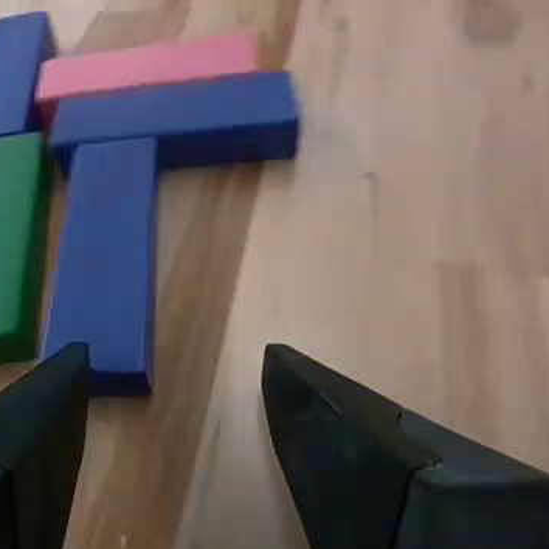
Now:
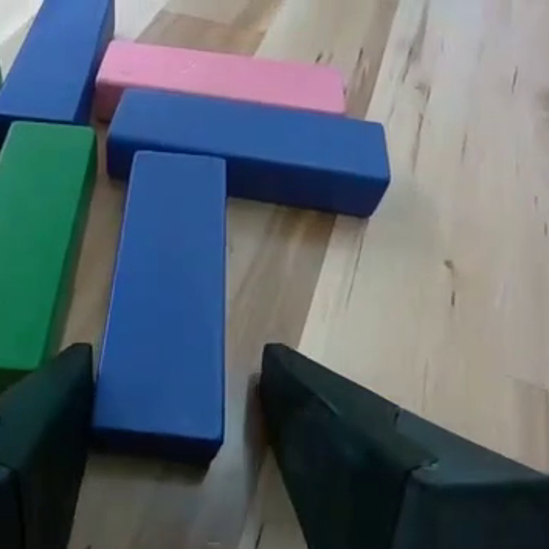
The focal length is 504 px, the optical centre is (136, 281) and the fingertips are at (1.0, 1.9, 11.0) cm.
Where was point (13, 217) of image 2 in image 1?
out of view
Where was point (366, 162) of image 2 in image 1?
[276, 108]
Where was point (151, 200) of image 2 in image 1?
[90, 187]
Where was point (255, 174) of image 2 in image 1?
[183, 144]
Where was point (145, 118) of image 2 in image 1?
[80, 120]
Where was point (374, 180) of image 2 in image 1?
[286, 123]
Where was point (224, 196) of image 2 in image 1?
[154, 170]
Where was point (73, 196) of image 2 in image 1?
[29, 191]
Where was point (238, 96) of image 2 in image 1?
[162, 80]
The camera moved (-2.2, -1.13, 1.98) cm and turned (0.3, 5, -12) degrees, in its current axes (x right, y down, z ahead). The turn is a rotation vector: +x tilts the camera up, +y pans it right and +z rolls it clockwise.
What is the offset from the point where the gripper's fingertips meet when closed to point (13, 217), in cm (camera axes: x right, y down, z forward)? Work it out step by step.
Same point in image 1: out of view, so can't triangulate
Depth ≈ 11.6 cm
Right of the camera = (x - centre x) * depth / focal length = (13 - 136) * 11.6 / 504 = -2.8 cm
Down from the camera = (y - centre y) * depth / focal length = (217 - 281) * 11.6 / 504 = -1.5 cm
From the fingertips = (right, down, depth) - fingertips = (-2.8, -1.5, 11.6) - (1.0, 1.9, 11.0) = (-3.8, -3.4, 0.6) cm
If I closed now, would that point be between the fingertips? no
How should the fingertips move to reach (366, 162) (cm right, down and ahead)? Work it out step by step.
Same point in image 1: (276, 108)
Lens distortion: small
Without the rotation = (276, 108) rotated by (-0.3, -5, 12) degrees = (261, 142)
Parallax in x = 261 - 366 = -105 px
Pixels from centre = 261 - 136 = 125 px
Depth = (focal length * move right - pixels from centre * move ahead) / parallax = (504 * (-2.2) - 125 * 1.98) / (-105) = (-1108.8 - 247.5) / (-105) = -1356.3 / (-105) = 12.9 cm
Right of the camera = (x - centre x) * depth / focal length = (366 - 136) * 12.9 / 504 = 5.9 cm
Down from the camera = (y - centre y) * depth / focal length = (162 - 281) * 12.9 / 504 = -3.0 cm
From the fingertips = (right, down, depth) - fingertips = (5.9, -3.0, 12.9) - (1.0, 1.9, 11.0) = (4.9, -4.9, 1.9) cm
If I closed now, would that point be between the fingertips? no
